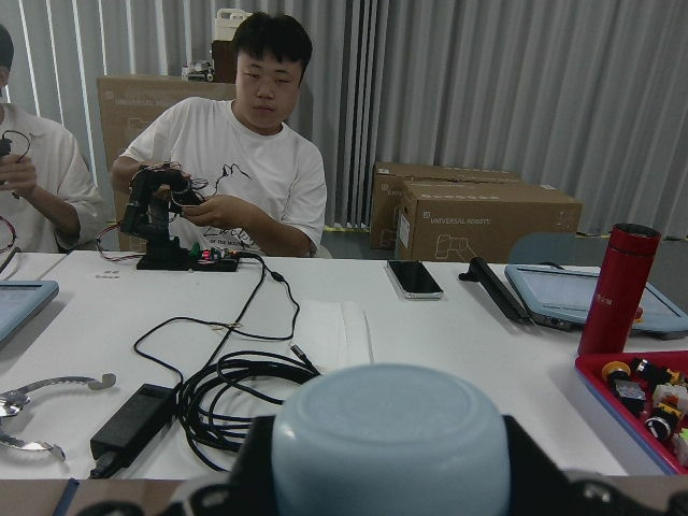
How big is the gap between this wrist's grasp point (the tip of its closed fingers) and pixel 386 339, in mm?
668

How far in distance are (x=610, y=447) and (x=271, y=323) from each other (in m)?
0.53

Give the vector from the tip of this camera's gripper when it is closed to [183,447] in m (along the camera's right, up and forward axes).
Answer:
(-0.200, -0.161, 0.416)

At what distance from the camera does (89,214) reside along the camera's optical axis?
1.41 m

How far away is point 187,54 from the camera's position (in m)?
2.95

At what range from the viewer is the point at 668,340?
84.6cm

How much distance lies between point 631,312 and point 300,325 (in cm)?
51.5

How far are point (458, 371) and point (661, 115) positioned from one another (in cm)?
340.6

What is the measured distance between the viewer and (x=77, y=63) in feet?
9.58

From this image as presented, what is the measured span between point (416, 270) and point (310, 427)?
963mm

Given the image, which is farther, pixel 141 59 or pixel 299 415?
pixel 141 59

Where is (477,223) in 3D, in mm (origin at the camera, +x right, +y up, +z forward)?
(696, 185, 2649)

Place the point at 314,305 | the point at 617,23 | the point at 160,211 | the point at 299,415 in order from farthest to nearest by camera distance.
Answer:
the point at 617,23 → the point at 160,211 → the point at 314,305 → the point at 299,415

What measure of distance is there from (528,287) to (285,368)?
1.694 ft

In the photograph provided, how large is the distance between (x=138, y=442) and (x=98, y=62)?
2991 mm

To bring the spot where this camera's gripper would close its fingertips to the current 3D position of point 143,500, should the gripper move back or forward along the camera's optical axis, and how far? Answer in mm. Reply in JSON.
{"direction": "forward", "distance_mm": 263}

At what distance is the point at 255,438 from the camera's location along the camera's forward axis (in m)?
0.14

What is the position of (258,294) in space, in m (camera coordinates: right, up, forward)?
(-0.165, -0.068, 0.940)

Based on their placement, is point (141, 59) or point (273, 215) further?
point (141, 59)

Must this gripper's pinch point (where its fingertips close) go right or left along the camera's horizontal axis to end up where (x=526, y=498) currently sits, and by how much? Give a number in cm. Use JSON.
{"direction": "right", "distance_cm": 3.3}

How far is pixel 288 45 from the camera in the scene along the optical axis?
123.2cm

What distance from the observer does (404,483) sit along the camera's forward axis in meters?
0.10

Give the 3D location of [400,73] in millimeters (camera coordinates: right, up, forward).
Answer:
(338, 1154, 3127)

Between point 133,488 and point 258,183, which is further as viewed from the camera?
point 258,183

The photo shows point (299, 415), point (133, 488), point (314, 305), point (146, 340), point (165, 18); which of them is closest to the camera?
point (299, 415)

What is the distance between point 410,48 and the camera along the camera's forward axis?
10.094ft

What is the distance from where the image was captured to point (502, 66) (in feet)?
10.32
